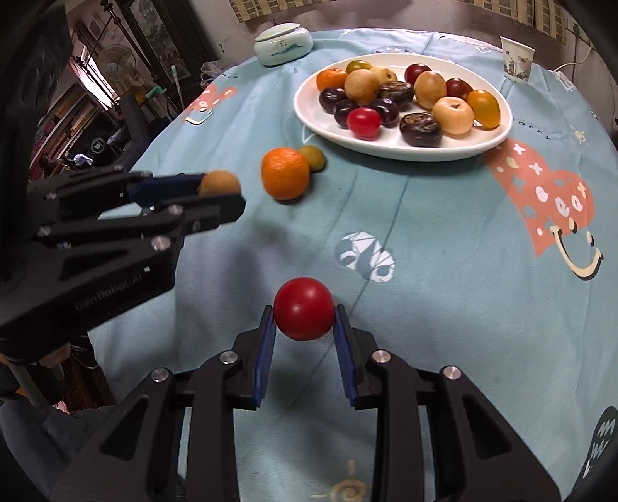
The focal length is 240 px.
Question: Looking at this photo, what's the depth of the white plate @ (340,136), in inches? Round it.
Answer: 7

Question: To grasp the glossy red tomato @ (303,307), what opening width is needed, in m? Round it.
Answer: 0.03

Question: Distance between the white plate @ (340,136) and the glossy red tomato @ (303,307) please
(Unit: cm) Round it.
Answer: 14

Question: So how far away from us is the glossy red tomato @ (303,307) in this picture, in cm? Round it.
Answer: 10

